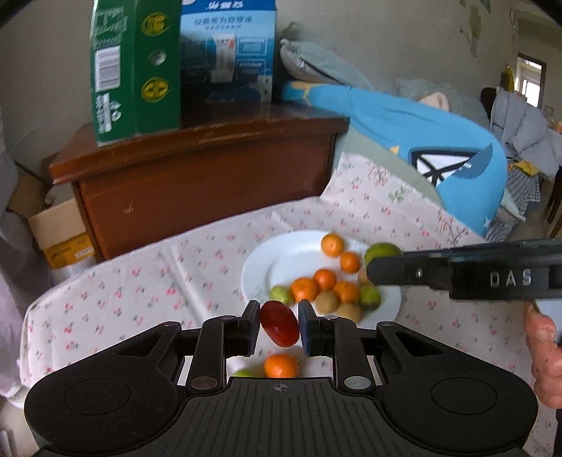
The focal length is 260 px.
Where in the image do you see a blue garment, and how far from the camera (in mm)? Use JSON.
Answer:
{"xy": [432, 141], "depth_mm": 328}

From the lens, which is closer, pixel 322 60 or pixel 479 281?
pixel 479 281

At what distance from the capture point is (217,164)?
37.2cm

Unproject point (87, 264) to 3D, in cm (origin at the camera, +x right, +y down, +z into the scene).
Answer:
(-41.0, 4.5, 44.2)

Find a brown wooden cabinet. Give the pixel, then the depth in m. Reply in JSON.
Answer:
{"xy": [200, 176], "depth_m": 0.367}

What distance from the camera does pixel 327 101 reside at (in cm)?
47.9

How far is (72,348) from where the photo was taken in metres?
0.216

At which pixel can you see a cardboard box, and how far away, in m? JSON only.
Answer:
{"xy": [60, 229], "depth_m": 0.363}

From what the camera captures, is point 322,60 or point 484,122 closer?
point 322,60

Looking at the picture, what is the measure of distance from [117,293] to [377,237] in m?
0.416

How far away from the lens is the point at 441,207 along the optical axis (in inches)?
13.60

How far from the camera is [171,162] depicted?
1.073 feet

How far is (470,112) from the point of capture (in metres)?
1.106

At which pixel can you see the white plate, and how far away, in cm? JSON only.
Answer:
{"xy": [281, 260], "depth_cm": 36.3}

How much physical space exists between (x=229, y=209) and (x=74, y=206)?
0.300 metres

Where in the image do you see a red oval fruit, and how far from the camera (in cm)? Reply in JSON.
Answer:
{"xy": [279, 329], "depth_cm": 14.2}

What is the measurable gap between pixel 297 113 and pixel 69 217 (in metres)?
0.469

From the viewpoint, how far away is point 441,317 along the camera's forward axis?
29.2 cm

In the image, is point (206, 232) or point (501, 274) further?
point (206, 232)

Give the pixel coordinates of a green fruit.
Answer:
(248,373)

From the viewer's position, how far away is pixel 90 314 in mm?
261

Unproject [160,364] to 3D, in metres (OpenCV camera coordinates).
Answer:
(-0.037, 0.037, 0.068)

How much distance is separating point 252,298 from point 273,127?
9.94 inches
